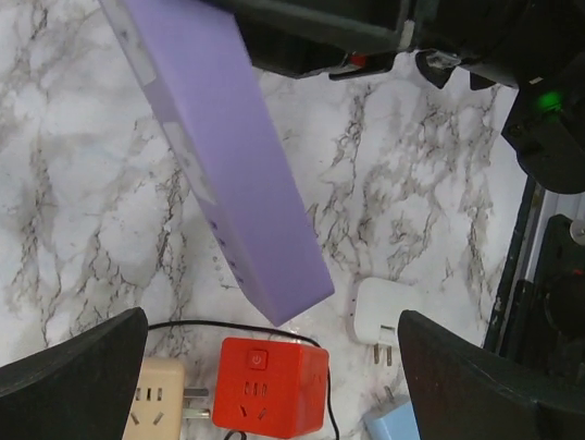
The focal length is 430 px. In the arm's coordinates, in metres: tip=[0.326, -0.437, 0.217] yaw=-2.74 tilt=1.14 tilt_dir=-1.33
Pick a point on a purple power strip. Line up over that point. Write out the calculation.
Purple power strip: at (184, 49)
Spot straight below the gripper: (200, 347)
Gap right in the image ≈ -0.037 m
Gap up in the image ≈ 0.084 m
Image right, in the arm's axes = (cos(yaw), sin(yaw)) = (cos(-2.74), sin(-2.74)) = (-0.920, -0.391)
Image up, in the arm's axes = (-sin(yaw), cos(yaw)) = (0.391, -0.920)
Move = gap right * image right + gap up * image up = -0.037 * (-0.920, -0.391) + 0.084 * (0.391, -0.920) = (0.067, -0.063) m
Goal = tip + move = (0.326, -0.437) + (0.067, -0.063) = (0.393, -0.500) m
Length of the move = sqrt(0.067^2 + (-0.063)^2) = 0.092 m
Already lined up (within 0.02 m)? 0.092 >= 0.02, so no
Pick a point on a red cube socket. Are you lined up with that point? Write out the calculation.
Red cube socket: at (271, 381)
Spot straight below the gripper: (200, 347)
Gap right in the image ≈ 0.037 m
Gap up in the image ≈ -0.025 m
Image right, in the arm's axes = (cos(yaw), sin(yaw)) = (cos(-2.74), sin(-2.74)) = (-0.920, -0.391)
Image up, in the arm's axes = (-sin(yaw), cos(yaw)) = (0.391, -0.920)
Move = gap right * image right + gap up * image up = 0.037 * (-0.920, -0.391) + (-0.025) * (0.391, -0.920) = (-0.044, 0.009) m
Goal = tip + move = (0.326, -0.437) + (-0.044, 0.009) = (0.282, -0.428) m
Length of the move = sqrt((-0.044)^2 + 0.009^2) = 0.045 m
Lined up (within 0.02 m)? 0.045 >= 0.02, so no
